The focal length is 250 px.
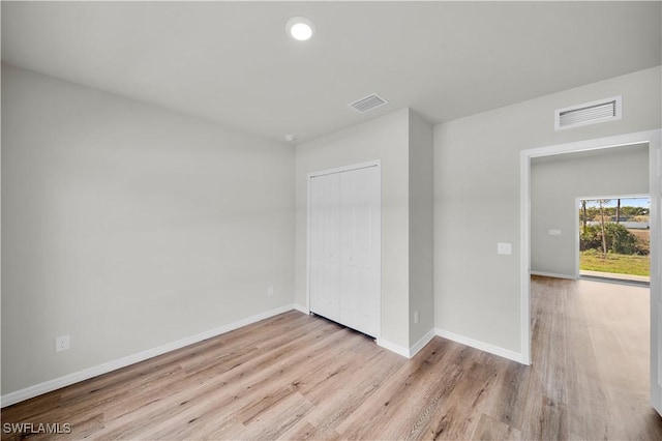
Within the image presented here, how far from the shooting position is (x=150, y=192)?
2674mm

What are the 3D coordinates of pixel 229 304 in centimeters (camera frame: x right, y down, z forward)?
(-132, 109, 329)

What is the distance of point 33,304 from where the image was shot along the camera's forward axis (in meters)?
2.07

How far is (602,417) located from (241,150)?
427cm

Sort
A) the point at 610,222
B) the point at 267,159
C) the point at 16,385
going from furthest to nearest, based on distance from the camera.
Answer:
the point at 610,222 > the point at 267,159 > the point at 16,385

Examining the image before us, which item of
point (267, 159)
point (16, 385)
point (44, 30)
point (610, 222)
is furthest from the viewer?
point (610, 222)

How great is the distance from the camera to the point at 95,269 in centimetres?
236

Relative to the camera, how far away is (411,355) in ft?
8.87

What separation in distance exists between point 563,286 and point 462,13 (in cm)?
641

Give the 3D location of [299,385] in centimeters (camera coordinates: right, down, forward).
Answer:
(-28, 145, 224)

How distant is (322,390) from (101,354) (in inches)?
82.3

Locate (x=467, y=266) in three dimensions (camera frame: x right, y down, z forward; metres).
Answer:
(1.58, 0.54, 2.97)

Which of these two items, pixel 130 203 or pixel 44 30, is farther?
pixel 130 203

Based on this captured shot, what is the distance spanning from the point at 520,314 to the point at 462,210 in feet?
3.95

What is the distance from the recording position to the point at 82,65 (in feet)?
6.61

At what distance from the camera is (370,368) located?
2.51m

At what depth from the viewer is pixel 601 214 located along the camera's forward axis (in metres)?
7.11

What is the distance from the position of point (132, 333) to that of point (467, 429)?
3053 millimetres

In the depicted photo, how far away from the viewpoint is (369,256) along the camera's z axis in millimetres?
3115

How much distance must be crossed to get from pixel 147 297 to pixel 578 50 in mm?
4275

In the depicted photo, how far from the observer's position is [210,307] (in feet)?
10.2

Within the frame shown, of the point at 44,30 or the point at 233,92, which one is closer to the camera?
the point at 44,30

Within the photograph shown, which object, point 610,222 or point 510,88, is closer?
point 510,88
